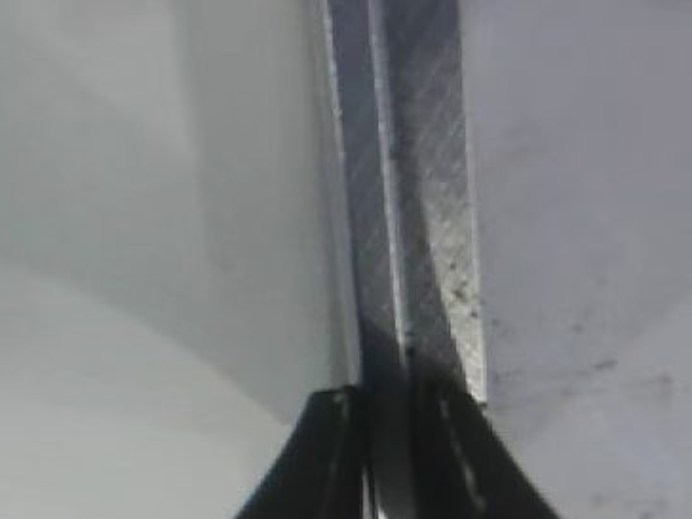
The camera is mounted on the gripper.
distance camera point (660, 327)
(in meters) No need to be exact.
Roughly 0.12 m.

does point (386, 295) exceed 0.2 m in distance from the camera
No.

Please compute the straight-line distance between point (255, 113) and point (681, 377). (in meters) No need to be exact.
Roughly 0.07 m.

Guess how far point (451, 403) is from the lens. (in meters) No need to be exact.
Roughly 0.11 m.

Depth estimate for point (672, 179), please. (in meters) No need to be exact.
Roughly 0.12 m.

